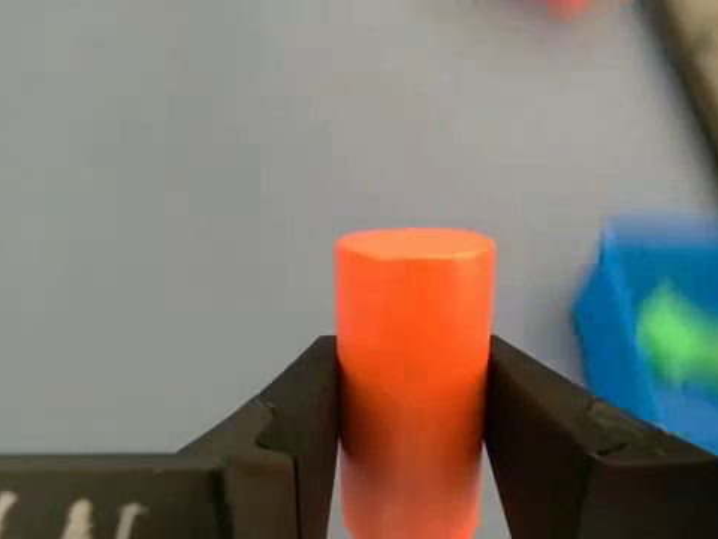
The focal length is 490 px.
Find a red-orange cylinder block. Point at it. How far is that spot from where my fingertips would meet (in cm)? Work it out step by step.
Where the fingertips would meet: at (404, 354), depth ≈ 10.9 cm
Red-orange cylinder block: at (413, 271), depth ≈ 7.3 cm
Ahead = object depth − fingertip depth = 7.3 − 10.9 = -3.6 cm
Right of the fingertips ≈ -0.2 cm
Down from the fingertips ≈ -1.9 cm
Distance = √(ahead² + right² + down²) = √((-3.6)² + (-0.2)² + (-1.9)²) = 4.1 cm
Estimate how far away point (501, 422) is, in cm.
8.5
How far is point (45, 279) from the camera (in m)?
0.227
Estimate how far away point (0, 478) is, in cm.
3.4
